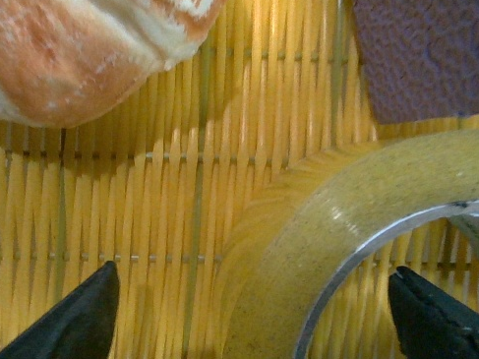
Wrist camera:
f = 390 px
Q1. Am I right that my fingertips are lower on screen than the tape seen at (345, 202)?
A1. Yes.

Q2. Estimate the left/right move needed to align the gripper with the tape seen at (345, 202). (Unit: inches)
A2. Around 0.7 inches right.

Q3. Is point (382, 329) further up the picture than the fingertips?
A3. No.

